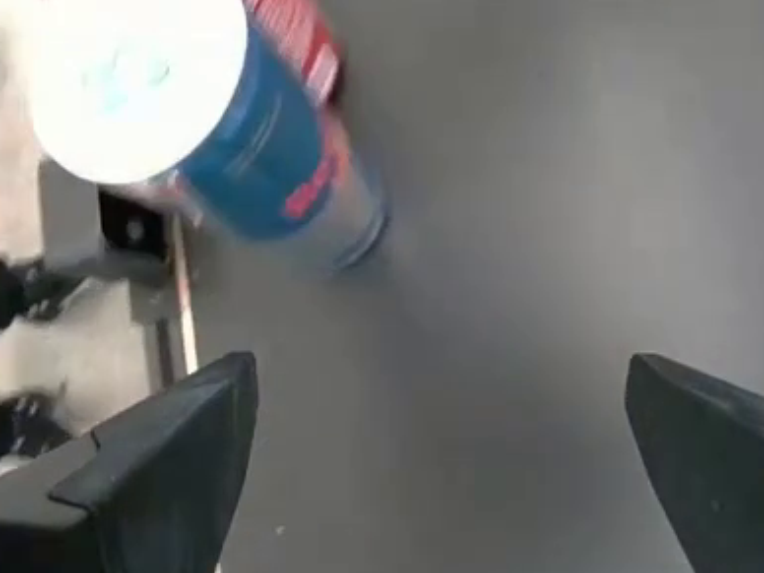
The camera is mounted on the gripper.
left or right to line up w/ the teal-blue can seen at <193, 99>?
left

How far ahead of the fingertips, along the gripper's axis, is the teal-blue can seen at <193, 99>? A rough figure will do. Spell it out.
forty-one millimetres

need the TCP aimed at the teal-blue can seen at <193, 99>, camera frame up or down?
up

